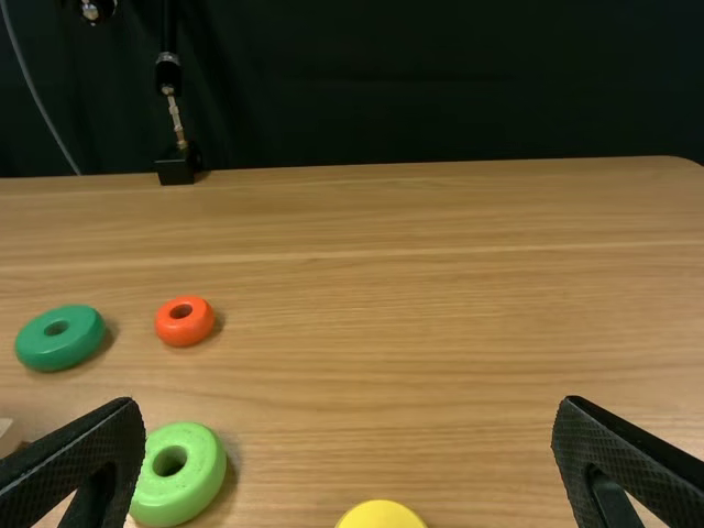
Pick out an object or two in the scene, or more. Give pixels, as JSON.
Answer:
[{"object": "orange ring", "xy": [199, 328]}]

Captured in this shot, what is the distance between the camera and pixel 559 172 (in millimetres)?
562

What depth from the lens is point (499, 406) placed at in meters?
0.266

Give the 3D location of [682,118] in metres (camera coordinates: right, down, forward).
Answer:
(0.507, -0.222, 0.634)

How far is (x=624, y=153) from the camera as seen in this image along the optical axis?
2.181 feet

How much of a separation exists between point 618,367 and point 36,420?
385 mm

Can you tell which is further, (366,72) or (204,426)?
(366,72)

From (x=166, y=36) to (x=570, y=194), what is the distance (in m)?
0.554

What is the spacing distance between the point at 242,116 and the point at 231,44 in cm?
10.1

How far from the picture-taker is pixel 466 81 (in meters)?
0.621

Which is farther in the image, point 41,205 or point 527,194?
point 41,205

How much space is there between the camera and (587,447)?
81 mm

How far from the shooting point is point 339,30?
59.4 cm

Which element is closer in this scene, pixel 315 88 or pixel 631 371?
pixel 631 371

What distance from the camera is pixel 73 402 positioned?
0.282 metres

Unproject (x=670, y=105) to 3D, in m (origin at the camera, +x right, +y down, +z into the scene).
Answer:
(0.482, -0.239, 0.625)

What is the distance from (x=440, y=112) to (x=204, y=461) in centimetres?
58.5

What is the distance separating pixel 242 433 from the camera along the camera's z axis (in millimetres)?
257
